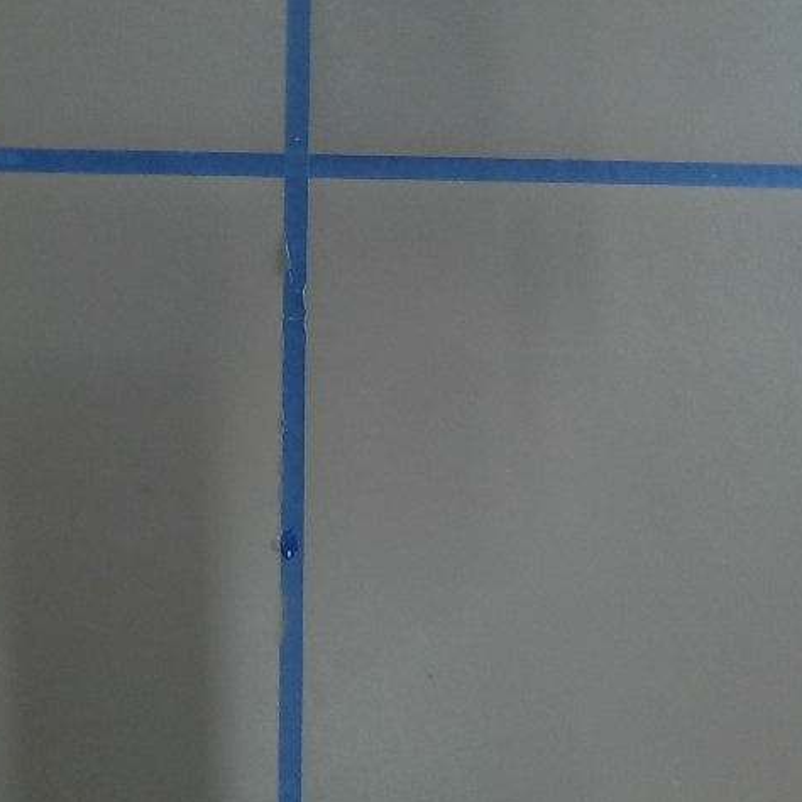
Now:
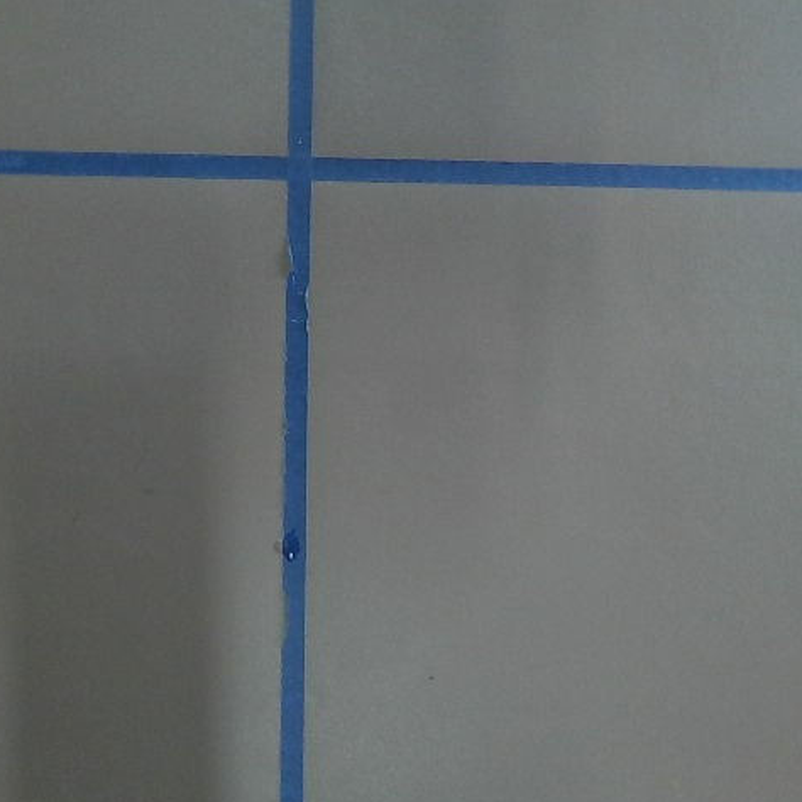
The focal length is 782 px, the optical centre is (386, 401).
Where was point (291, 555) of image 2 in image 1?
[289, 553]
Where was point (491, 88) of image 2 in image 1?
[489, 85]
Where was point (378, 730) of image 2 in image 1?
[376, 728]
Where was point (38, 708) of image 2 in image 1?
[35, 707]
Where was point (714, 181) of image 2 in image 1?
[713, 178]
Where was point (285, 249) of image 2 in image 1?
[282, 246]
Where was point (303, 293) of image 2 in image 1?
[301, 291]
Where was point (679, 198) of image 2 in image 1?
[677, 195]
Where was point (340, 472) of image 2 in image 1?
[338, 470]
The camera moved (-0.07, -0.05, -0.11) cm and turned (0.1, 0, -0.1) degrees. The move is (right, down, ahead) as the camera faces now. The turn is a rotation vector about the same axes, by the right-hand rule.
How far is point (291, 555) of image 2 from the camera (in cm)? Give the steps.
Same point in image 1: (289, 553)
Lens distortion: small
Without the rotation = (289, 553) rotated by (-0.1, 0, 0.1) degrees = (289, 554)
Disparity in x = 289 - 291 = -2 px, too small to triangulate
Estimated depth ≈ 33.7 cm
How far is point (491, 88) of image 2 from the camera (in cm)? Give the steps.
Same point in image 1: (489, 85)
Lens distortion: small
Without the rotation = (489, 85) rotated by (-0.1, 0, 0.1) degrees = (489, 87)
Disparity in x = 489 - 491 = -2 px, too small to triangulate
Estimated depth ≈ 33.7 cm
